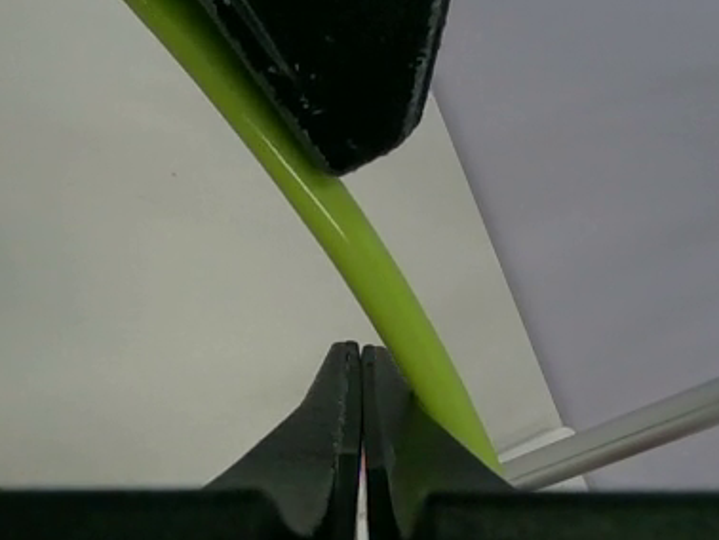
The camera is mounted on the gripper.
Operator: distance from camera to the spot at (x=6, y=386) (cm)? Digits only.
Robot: 34.7
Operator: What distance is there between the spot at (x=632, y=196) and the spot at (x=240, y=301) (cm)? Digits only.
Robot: 37.2
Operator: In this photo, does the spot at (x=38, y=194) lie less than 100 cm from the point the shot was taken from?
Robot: Yes
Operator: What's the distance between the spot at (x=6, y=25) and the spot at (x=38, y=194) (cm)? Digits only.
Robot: 11.0
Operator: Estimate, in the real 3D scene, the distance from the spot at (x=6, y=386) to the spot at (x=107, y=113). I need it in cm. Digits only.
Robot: 18.8
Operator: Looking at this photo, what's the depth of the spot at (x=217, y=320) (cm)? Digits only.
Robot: 45.3
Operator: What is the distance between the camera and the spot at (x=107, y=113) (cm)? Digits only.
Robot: 45.8
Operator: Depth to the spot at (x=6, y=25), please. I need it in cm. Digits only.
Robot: 43.0
